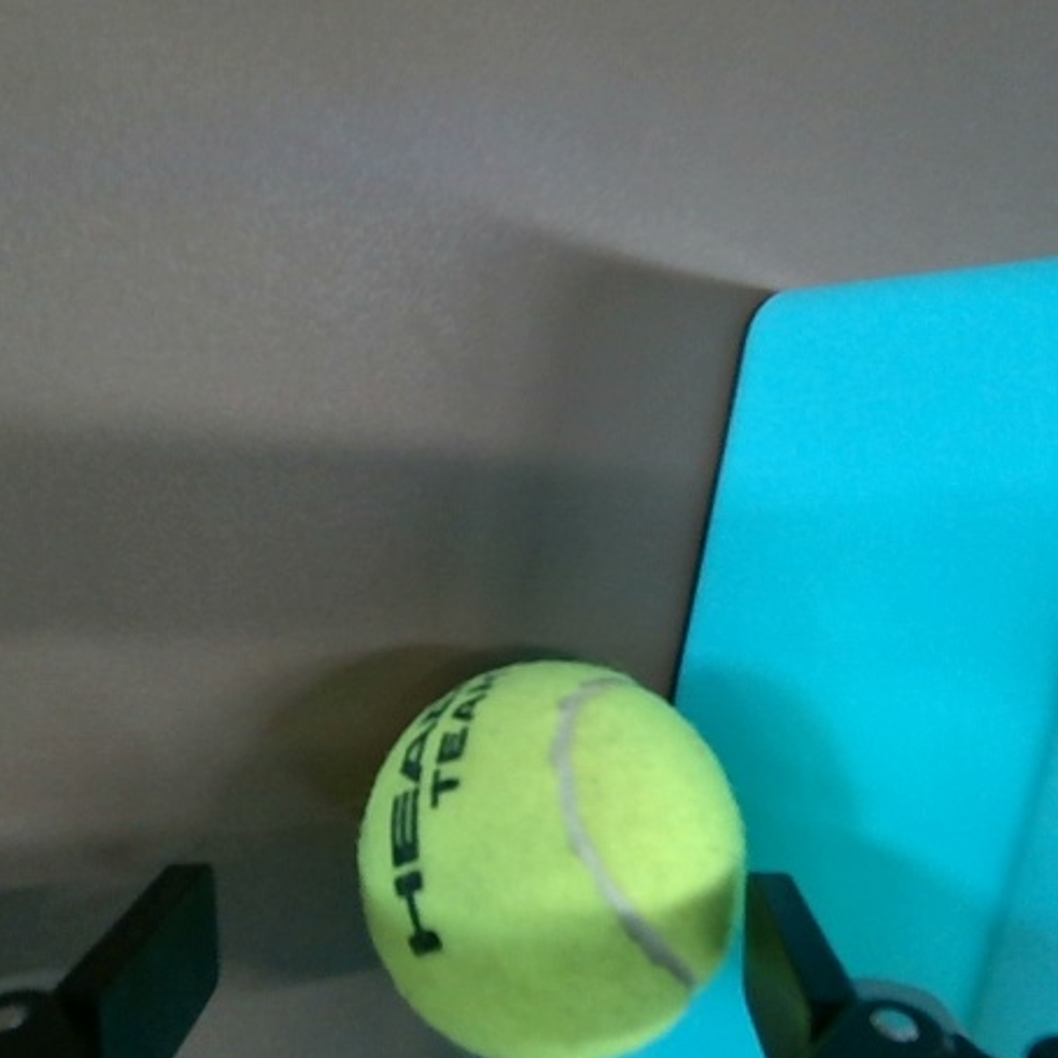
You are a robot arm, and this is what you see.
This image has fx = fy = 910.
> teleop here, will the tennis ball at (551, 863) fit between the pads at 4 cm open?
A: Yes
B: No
B: No
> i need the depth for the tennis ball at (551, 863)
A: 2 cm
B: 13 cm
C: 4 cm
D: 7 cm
B: 13 cm
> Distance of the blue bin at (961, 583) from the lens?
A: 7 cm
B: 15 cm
B: 15 cm
